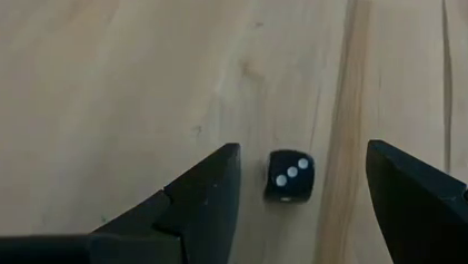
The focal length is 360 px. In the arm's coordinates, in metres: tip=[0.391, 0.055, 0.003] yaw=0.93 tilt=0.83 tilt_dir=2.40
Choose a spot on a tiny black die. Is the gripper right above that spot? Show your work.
Tiny black die: pixel (291, 175)
Going straight down, the gripper lands at: (311, 162)
Gap right in the image ≈ -0.006 m
Gap up in the image ≈ -0.004 m
Image right, in the arm's axes = (cos(yaw), sin(yaw)) = (cos(0.93), sin(0.93)) = (0.598, 0.802)
Image up, in the arm's axes = (-sin(yaw), cos(yaw)) = (-0.802, 0.598)
Move = gap right * image right + gap up * image up = -0.006 * (0.598, 0.802) + (-0.004) * (-0.802, 0.598) = (0.000, -0.007) m
New position = tip + move = (0.391, 0.055) + (0.000, -0.007) = (0.391, 0.048) m
Distance to move = sqrt(0.000^2 + (-0.007)^2) = 0.007 m
Lined up (within 0.02 m)? 0.007 < 0.02, so yes
